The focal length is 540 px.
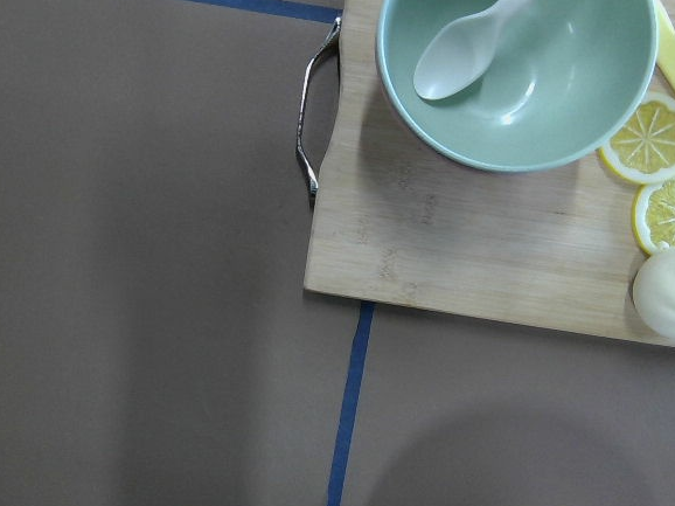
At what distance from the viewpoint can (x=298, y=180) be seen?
351 millimetres

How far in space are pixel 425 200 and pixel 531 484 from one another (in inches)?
7.86

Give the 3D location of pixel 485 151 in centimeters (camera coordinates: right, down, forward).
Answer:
(8.1, -5.6, 29.7)

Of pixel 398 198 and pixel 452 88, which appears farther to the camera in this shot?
pixel 398 198

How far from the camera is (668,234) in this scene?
0.343m

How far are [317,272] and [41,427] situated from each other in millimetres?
211

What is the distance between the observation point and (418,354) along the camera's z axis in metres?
0.357

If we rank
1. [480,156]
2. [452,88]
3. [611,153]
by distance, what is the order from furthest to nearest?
[611,153] → [452,88] → [480,156]

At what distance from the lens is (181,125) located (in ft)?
1.145

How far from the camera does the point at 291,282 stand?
0.354m

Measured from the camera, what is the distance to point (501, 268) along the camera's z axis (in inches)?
13.60

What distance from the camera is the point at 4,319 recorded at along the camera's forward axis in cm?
35.3

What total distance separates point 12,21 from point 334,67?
0.701 ft

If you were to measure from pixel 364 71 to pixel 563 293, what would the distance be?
18.9 centimetres

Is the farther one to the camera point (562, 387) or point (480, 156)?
point (562, 387)

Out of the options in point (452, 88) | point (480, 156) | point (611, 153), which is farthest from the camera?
point (611, 153)

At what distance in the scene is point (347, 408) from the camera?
14.09 inches

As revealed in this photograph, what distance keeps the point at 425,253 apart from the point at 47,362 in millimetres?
259

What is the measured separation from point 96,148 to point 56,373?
151mm

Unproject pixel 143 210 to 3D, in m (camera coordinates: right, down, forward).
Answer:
(-0.128, -0.028, 0.351)

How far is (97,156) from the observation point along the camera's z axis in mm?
349

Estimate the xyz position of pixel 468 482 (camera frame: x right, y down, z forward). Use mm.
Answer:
(86, 151, 360)

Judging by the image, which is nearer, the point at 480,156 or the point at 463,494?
the point at 480,156
